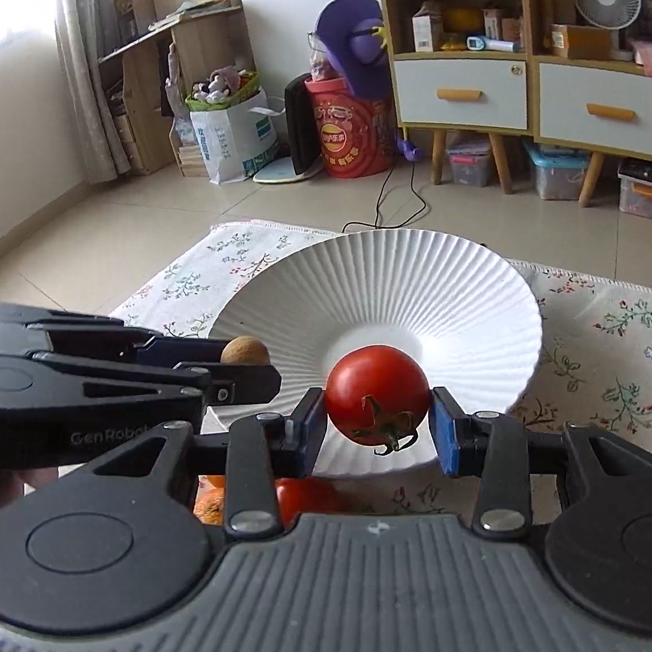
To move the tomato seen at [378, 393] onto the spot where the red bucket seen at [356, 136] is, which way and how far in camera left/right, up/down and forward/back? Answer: 6.4 cm left / 54.3 cm up / 114.7 cm forward.
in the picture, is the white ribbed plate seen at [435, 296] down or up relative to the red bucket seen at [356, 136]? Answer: Down.
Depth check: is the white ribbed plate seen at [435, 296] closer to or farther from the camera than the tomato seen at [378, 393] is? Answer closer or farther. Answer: Farther.
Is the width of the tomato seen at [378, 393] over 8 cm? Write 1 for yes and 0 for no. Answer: 0
